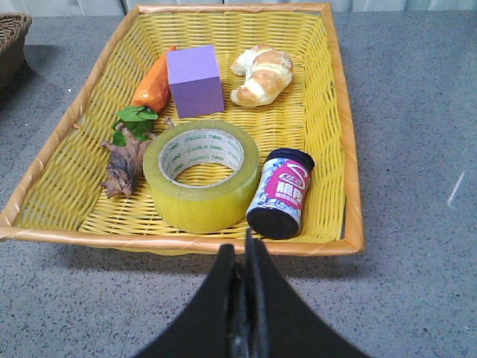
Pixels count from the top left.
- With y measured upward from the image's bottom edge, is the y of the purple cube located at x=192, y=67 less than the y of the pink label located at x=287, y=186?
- no
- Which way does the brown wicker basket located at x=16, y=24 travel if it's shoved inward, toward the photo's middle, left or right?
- right
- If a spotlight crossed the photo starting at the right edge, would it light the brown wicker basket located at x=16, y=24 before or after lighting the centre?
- after
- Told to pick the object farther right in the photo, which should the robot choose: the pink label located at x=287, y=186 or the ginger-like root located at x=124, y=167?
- the pink label
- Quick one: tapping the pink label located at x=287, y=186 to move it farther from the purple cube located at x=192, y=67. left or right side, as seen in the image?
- left
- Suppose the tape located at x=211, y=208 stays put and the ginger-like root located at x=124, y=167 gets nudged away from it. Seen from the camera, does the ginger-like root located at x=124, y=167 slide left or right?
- left
